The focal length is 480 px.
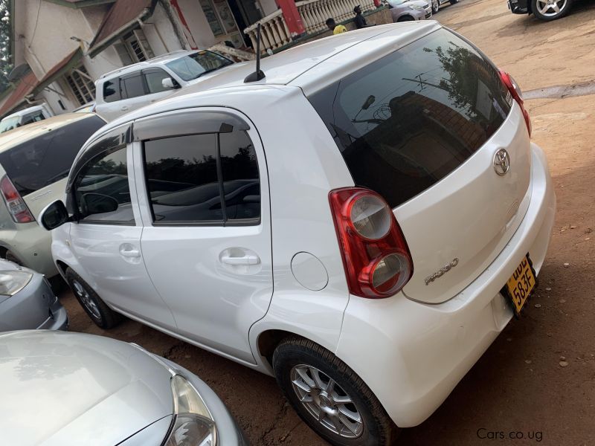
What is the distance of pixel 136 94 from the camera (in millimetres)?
10570

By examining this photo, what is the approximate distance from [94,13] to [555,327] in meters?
18.8

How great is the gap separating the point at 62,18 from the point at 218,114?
19.5 m

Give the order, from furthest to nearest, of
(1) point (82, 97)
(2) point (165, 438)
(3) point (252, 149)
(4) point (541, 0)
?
1. (1) point (82, 97)
2. (4) point (541, 0)
3. (3) point (252, 149)
4. (2) point (165, 438)

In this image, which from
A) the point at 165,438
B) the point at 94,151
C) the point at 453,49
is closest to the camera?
the point at 165,438

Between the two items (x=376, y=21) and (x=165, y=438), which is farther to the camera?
(x=376, y=21)

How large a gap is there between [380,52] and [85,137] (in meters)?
4.35

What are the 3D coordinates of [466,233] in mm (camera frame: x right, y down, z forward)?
(680, 40, 1942)

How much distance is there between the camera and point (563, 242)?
3.23m

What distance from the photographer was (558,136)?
4730 mm

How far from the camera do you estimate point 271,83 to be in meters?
2.04

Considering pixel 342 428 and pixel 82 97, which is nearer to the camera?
pixel 342 428

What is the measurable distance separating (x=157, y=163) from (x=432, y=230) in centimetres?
147

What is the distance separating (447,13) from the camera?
17.6m

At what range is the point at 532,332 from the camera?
8.59 ft

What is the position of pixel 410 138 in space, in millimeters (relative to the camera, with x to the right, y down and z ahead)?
(457, -342, 1958)

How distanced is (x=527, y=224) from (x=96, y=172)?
257 cm

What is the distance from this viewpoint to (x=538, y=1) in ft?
30.6

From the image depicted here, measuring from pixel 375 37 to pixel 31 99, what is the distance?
24.8 m

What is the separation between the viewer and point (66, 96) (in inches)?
858

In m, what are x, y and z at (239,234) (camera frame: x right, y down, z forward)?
(-0.25, 0.05, 2.13)

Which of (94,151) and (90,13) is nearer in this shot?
(94,151)

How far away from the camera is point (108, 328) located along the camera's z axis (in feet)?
13.6
